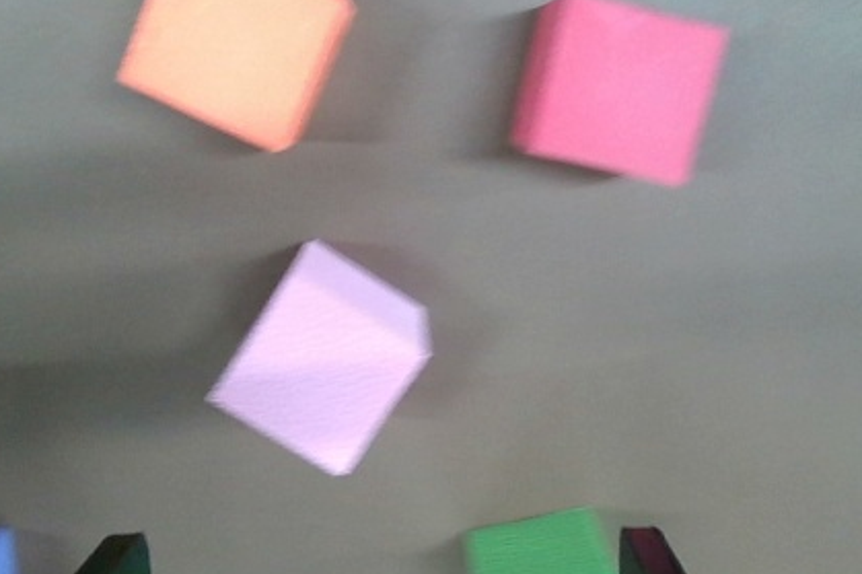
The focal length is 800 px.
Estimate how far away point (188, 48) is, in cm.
27.9
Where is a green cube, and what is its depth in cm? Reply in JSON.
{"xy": [542, 570], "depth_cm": 34.8}
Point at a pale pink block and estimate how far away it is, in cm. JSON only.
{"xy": [336, 348], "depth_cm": 30.3}
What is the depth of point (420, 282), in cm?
36.2
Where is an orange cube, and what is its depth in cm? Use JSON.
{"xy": [239, 33], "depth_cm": 27.8}
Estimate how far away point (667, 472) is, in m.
0.387
